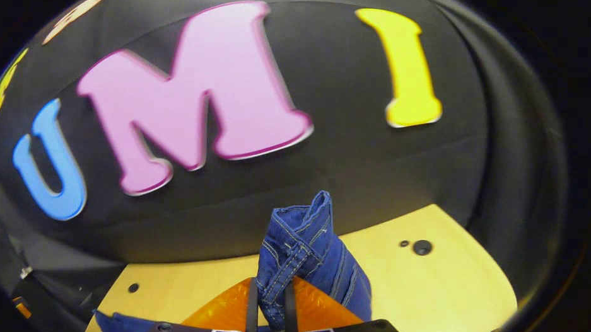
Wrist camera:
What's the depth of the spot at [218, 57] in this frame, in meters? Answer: 0.281 meters.
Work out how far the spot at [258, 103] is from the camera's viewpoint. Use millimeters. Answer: The camera is 321 millimeters from the spot at [258, 103].
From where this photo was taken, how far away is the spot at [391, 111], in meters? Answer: It's 0.363 meters away.
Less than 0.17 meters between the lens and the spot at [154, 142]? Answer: no
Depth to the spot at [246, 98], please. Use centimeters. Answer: 31.5 centimeters, roughly.
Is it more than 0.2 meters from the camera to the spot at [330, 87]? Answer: yes
